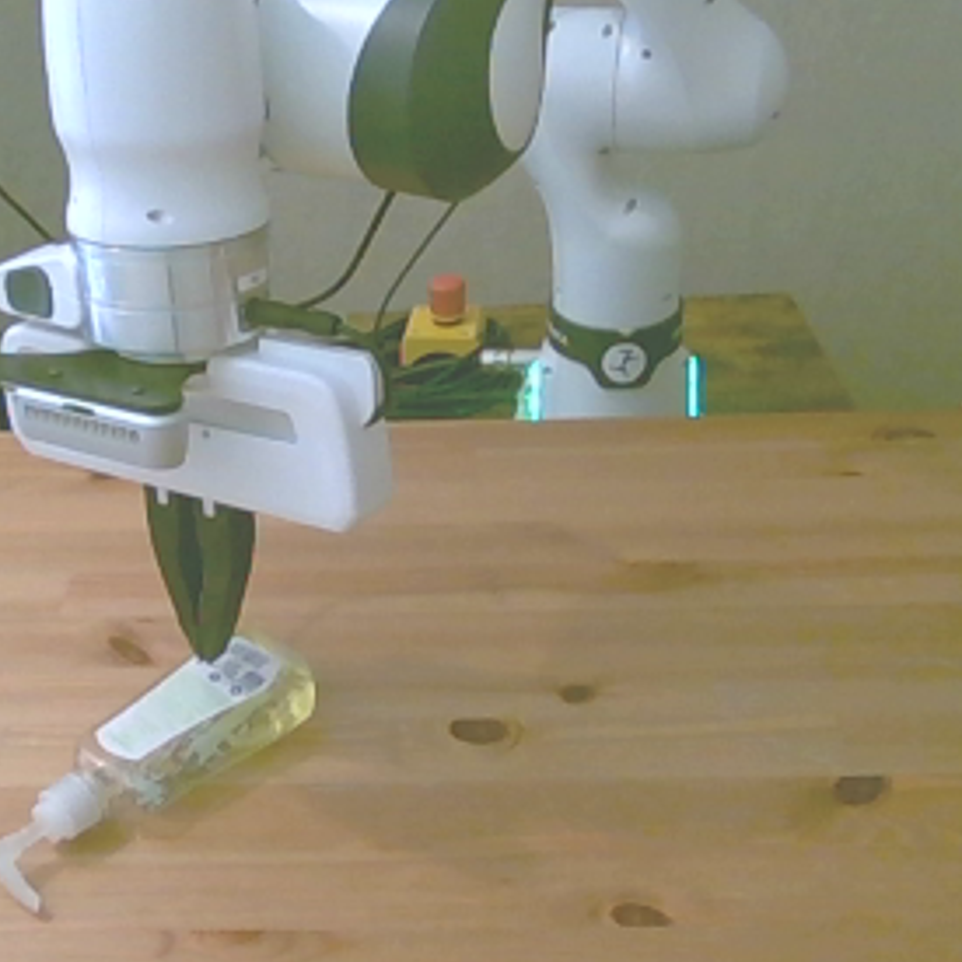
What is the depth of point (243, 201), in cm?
57.3
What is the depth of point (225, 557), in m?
0.663
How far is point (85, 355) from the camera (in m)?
0.628
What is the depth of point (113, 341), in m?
0.584
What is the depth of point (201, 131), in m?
0.543
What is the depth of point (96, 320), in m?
0.585
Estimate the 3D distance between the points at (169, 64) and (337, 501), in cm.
18.9
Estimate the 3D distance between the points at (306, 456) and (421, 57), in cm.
17.0
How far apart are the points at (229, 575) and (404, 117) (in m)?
0.238
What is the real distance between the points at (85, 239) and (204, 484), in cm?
12.2
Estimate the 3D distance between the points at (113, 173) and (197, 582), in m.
0.207
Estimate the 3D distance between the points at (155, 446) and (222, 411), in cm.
4.5
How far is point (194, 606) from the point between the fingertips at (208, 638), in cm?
2.8
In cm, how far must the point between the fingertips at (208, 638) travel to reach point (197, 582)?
4.2
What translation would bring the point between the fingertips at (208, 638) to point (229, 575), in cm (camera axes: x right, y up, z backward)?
1.4, 3.3, 2.6
